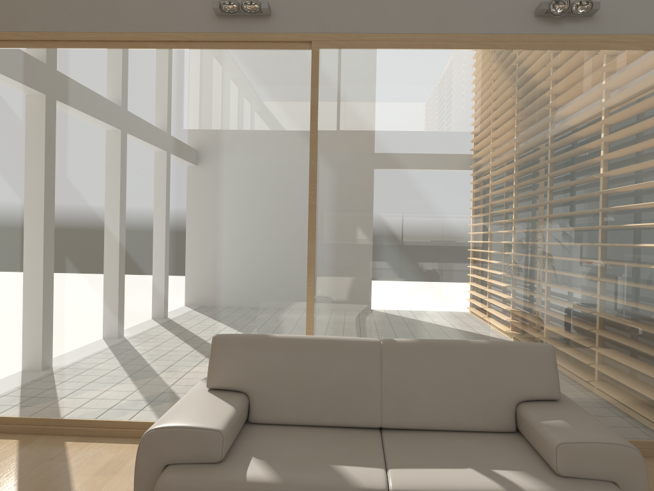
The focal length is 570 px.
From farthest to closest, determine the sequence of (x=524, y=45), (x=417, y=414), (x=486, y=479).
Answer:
(x=524, y=45) → (x=417, y=414) → (x=486, y=479)

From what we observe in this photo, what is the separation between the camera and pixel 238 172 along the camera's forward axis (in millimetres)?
3767

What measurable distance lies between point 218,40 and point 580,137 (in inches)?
96.1

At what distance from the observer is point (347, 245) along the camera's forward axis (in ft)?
12.2

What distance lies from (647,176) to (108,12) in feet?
12.1

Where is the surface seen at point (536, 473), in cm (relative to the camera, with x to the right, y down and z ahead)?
(85, 92, 230)

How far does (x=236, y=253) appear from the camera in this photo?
3.77 metres

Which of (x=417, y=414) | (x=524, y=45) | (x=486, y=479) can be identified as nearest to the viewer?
(x=486, y=479)

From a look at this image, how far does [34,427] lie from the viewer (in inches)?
151

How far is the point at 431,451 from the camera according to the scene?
8.22 feet

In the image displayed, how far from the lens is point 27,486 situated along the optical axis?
3.03m

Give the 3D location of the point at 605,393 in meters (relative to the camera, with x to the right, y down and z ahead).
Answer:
(1.79, 0.95, 3.65)

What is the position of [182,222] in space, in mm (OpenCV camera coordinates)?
(-967, -152, 3787)

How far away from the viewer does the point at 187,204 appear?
378cm

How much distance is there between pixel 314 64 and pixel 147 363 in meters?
2.28

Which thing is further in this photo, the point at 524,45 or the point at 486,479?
the point at 524,45

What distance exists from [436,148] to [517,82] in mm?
666

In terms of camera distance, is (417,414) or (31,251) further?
(31,251)

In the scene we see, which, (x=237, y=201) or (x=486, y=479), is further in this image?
(x=237, y=201)

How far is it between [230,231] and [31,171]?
1418 mm

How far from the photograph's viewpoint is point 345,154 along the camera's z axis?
146 inches

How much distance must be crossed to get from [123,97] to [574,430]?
3301mm

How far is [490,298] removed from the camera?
368 centimetres
